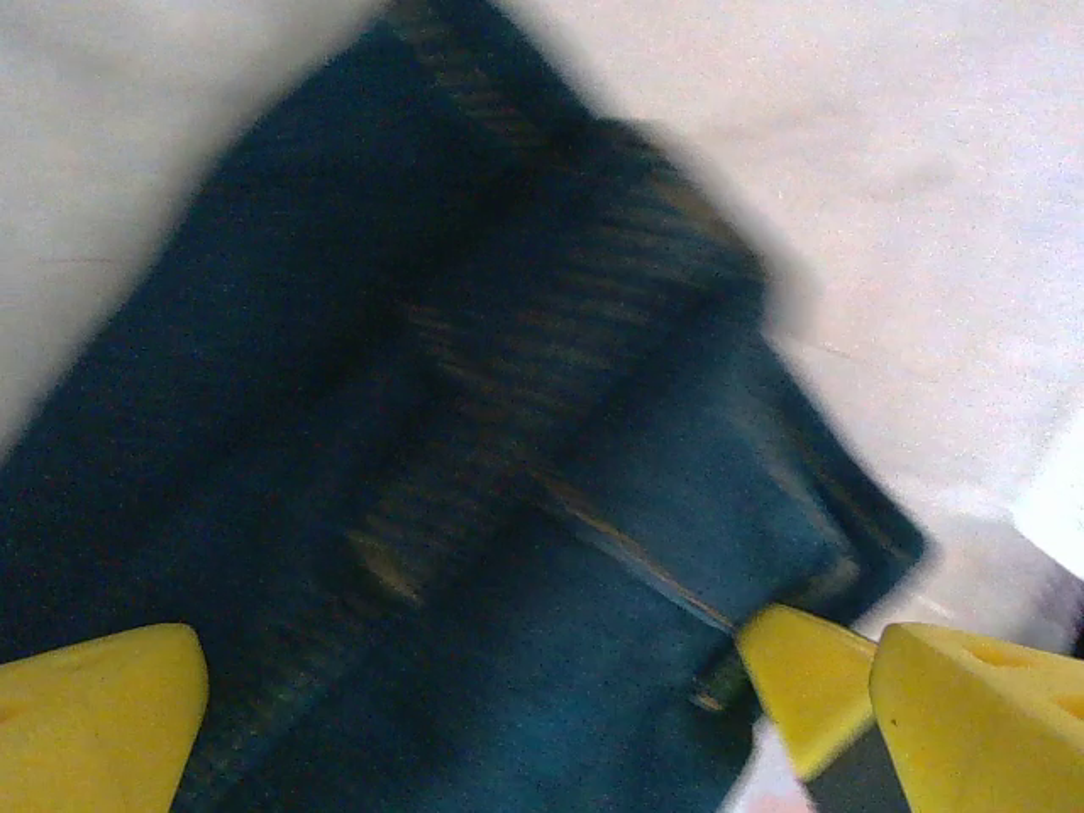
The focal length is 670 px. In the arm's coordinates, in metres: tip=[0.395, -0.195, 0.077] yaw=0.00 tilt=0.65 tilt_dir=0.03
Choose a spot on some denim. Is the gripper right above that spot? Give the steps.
Denim: at (437, 424)
Going straight down, the gripper lands at: (372, 497)
Offset right in the picture ≈ 0.007 m
Offset up in the picture ≈ 0.020 m
Picture right, in the arm's axes = (cos(yaw), sin(yaw)) = (cos(0.00), sin(0.00)) = (1.000, 0.000)
Picture up, in the arm's axes = (-sin(yaw), cos(yaw)) = (0.000, 1.000)
Move = offset right × picture right + offset up × picture up = 0.007 × (1.000, 0.000) + 0.020 × (0.000, 1.000) = (0.007, 0.020) m
New position = tip + move = (0.395, -0.195) + (0.007, 0.020) = (0.402, -0.175) m
Length of the move = √(0.007² + 0.020²) = 0.021 m
Lined up (within 0.02 m)? 0.021 ≥ 0.02, so no
